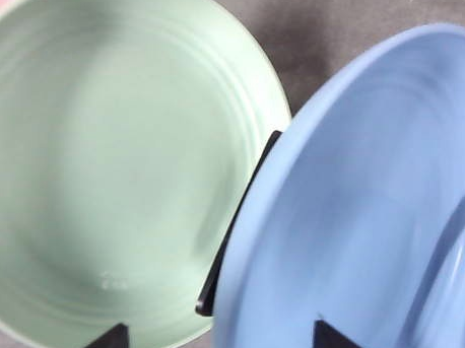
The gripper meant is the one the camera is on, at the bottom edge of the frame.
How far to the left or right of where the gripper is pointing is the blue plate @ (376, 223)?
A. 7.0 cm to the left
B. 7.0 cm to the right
B.
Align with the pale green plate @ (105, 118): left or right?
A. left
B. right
A.
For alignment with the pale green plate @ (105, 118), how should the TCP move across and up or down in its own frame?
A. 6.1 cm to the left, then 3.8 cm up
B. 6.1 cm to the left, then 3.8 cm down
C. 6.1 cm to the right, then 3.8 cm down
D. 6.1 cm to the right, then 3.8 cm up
A.
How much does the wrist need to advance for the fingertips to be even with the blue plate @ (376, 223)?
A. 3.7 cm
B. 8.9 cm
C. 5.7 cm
B.
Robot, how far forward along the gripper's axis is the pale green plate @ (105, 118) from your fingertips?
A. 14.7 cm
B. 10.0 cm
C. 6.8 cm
A.
